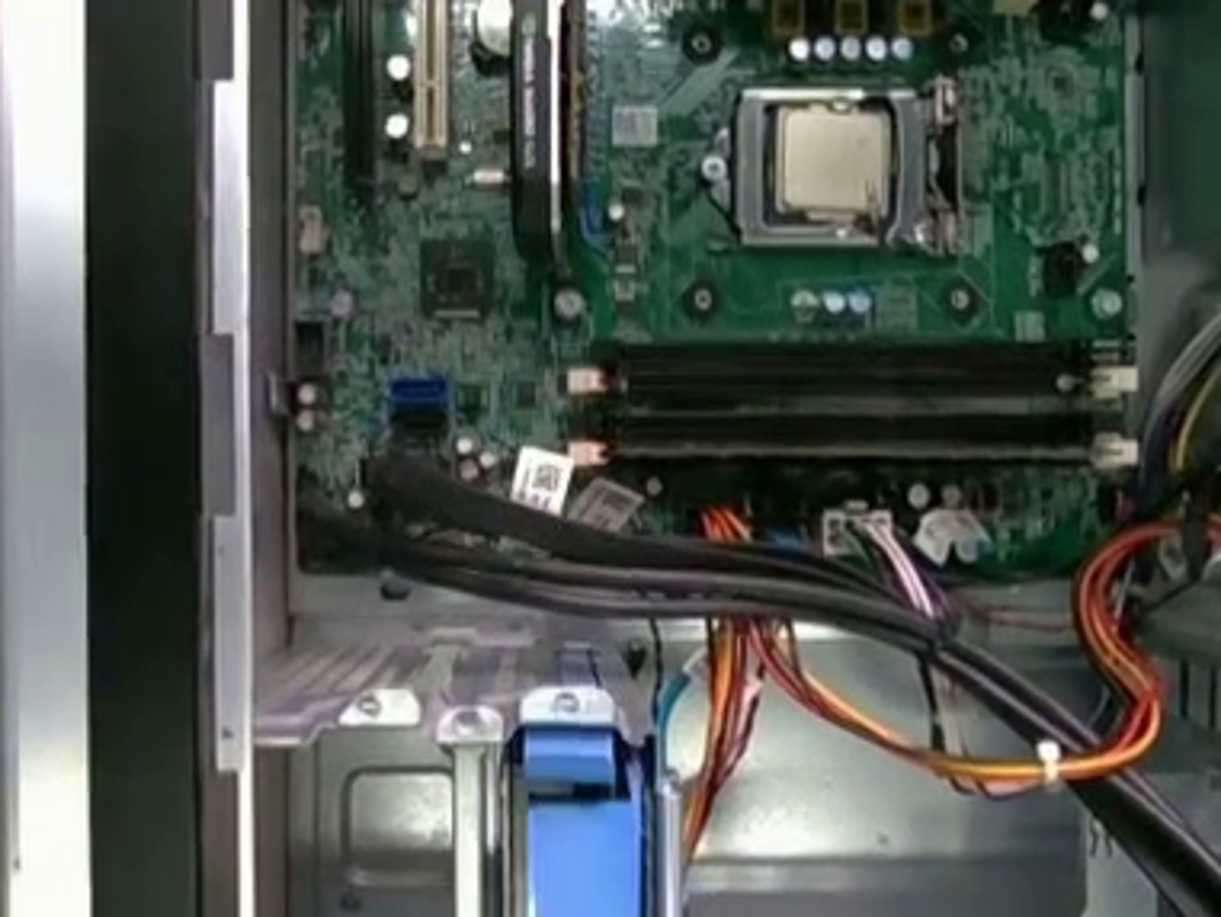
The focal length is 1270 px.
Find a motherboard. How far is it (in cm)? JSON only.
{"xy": [709, 59], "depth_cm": 36.6}
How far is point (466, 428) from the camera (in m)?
0.367
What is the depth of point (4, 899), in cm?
38.9
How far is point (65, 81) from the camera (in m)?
0.387
